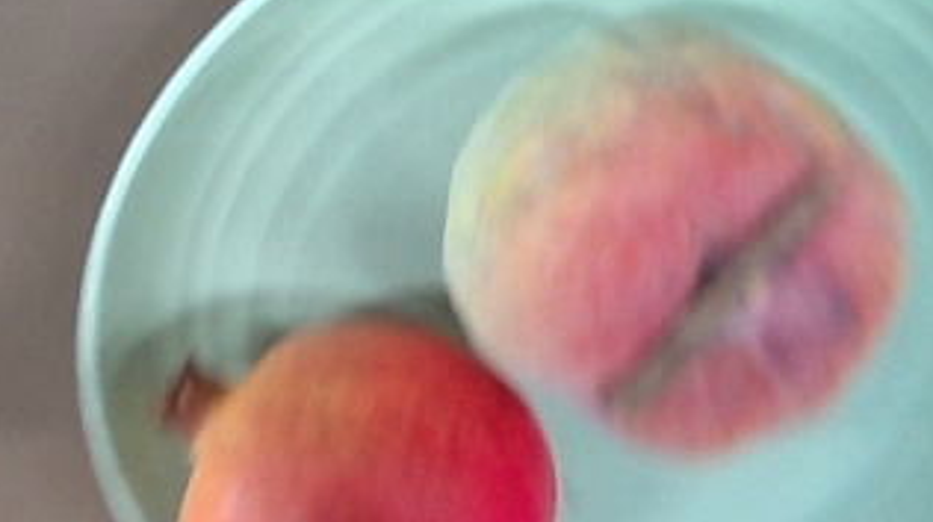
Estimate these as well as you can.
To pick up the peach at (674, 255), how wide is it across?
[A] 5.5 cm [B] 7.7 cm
[B]
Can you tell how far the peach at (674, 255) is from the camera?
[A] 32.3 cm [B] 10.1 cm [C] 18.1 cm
[C]
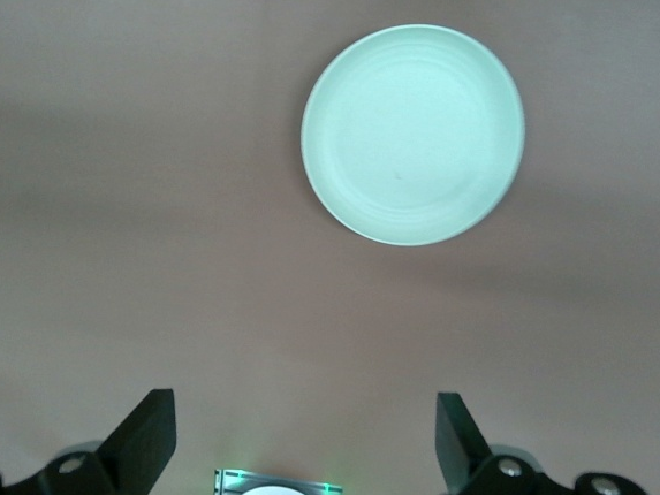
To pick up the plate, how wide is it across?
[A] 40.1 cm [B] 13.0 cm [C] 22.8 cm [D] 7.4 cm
[C]
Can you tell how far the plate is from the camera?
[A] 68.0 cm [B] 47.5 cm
[B]
